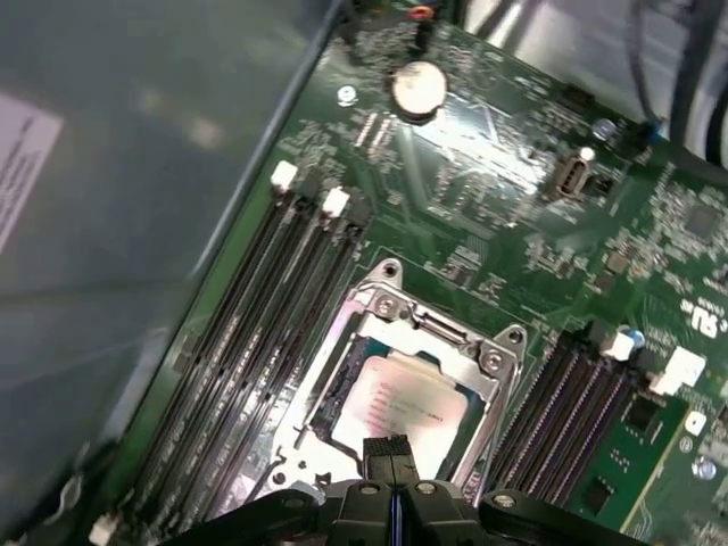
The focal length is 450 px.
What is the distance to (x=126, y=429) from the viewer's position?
0.590 feet

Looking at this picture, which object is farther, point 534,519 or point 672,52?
point 672,52

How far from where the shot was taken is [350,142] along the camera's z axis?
6.93 inches

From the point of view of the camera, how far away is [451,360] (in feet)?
0.565

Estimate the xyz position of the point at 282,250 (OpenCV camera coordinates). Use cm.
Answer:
(-3.0, -1.0, 17.3)

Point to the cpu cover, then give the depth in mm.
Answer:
[438,330], 173 mm

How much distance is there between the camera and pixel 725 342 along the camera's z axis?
17.8 cm

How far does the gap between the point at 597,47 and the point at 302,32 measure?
0.125 metres

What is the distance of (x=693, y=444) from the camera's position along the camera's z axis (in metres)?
0.179

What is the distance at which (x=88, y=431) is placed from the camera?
6.09 inches

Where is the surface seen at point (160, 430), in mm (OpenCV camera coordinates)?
(-80, 61, 179)

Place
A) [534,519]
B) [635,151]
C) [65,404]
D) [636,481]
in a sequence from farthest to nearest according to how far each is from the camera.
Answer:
[635,151]
[636,481]
[65,404]
[534,519]

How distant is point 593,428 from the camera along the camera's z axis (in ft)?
0.572

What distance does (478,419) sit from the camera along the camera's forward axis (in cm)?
17.6

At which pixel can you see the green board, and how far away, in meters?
(501, 193), 0.176 meters

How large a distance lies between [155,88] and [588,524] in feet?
0.425

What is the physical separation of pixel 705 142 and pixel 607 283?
0.072 meters

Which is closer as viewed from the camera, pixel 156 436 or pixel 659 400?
pixel 659 400

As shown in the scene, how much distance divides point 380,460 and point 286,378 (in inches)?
2.25
